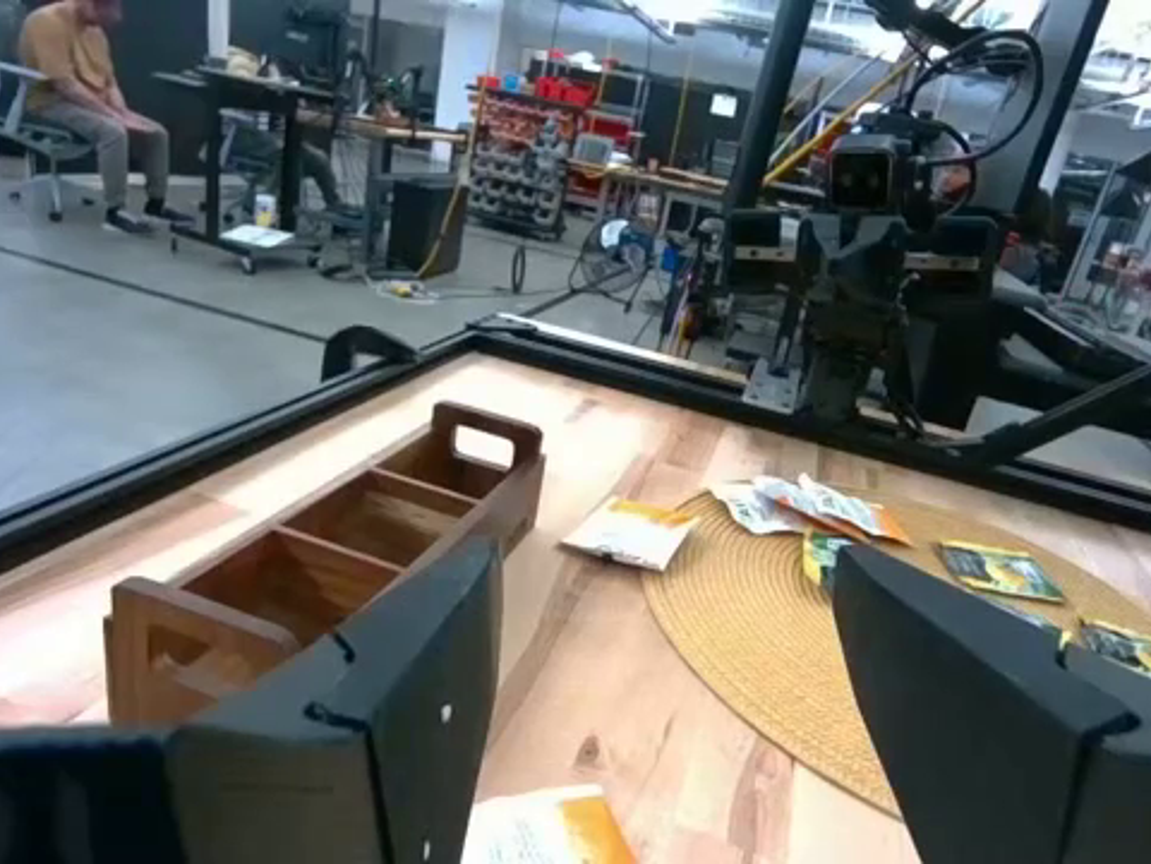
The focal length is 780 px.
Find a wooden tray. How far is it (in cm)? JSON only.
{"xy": [291, 574], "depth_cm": 36.9}
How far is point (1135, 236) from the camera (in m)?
4.087
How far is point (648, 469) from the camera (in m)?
0.655
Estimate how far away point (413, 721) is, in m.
0.068
